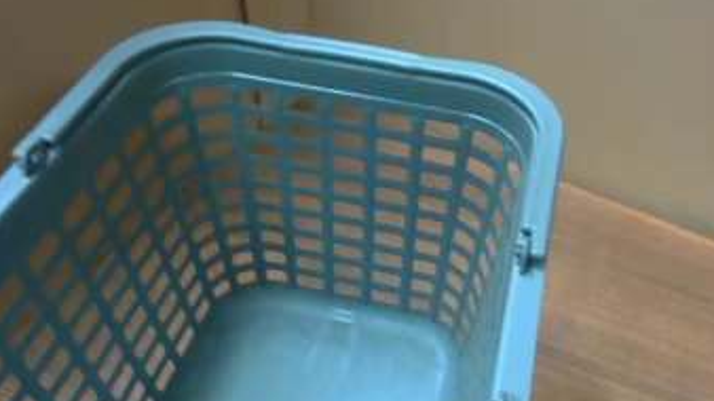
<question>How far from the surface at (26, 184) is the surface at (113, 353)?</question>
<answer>154 millimeters</answer>
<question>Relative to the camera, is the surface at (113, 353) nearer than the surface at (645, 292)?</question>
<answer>yes</answer>
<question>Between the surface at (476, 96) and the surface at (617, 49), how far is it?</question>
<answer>305 millimeters</answer>
